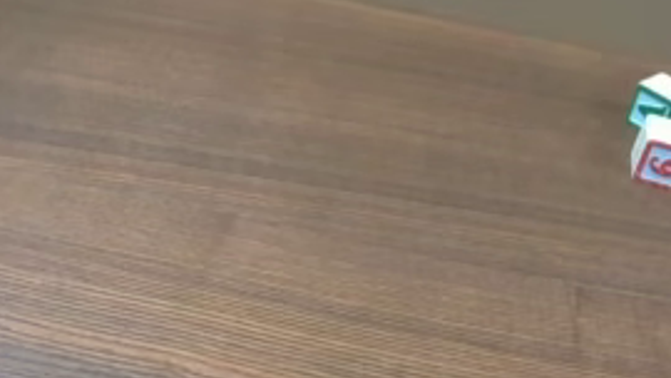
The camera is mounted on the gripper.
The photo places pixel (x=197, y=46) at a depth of 0.531 meters.
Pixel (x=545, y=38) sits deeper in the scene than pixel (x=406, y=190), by 0.182 meters.
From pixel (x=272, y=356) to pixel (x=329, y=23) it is 0.313 meters.
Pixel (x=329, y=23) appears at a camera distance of 0.582 meters.
